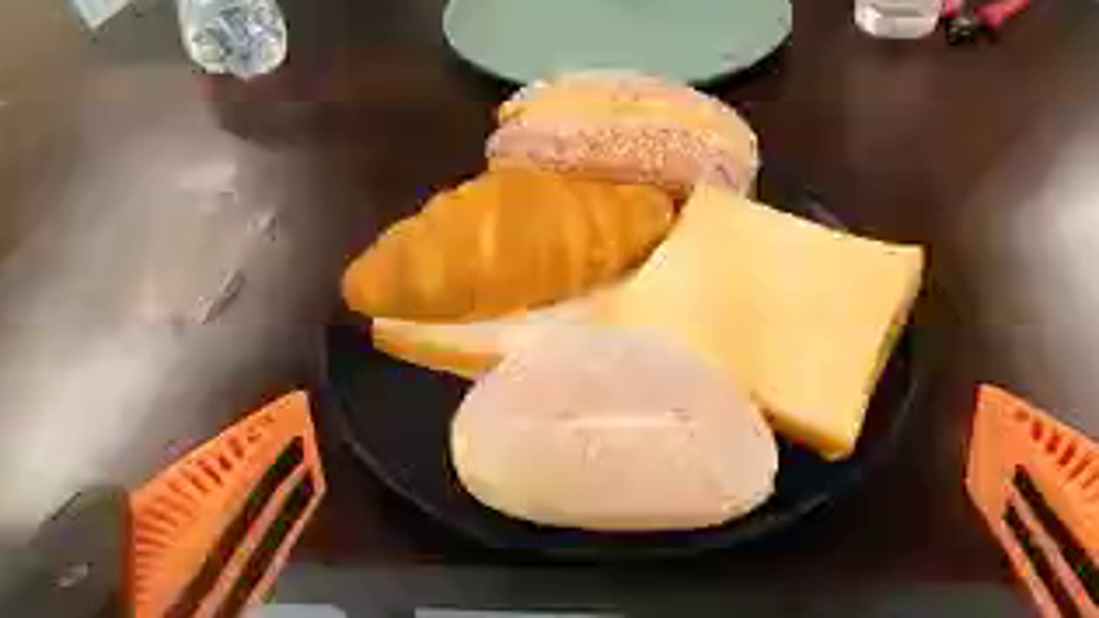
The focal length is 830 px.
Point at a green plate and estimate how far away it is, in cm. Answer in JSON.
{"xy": [619, 19], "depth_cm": 62.7}
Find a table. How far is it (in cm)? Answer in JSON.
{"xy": [1069, 319], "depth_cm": 37.5}
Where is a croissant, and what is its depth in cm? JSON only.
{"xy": [493, 246], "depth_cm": 33.4}
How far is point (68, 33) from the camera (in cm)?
83.2
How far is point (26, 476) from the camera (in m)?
0.311
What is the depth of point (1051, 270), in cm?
40.2
